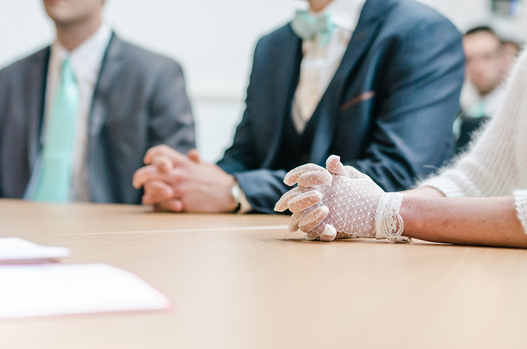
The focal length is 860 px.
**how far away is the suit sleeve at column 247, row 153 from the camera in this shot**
approx. 74.2 in

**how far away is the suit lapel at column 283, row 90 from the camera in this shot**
approx. 70.0 in

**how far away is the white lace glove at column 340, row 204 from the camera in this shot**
approx. 44.8 in

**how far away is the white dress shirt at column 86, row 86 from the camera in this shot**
approx. 83.4 in

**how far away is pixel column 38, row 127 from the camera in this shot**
approx. 81.8 in

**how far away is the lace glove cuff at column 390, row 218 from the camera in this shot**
approx. 44.5 in

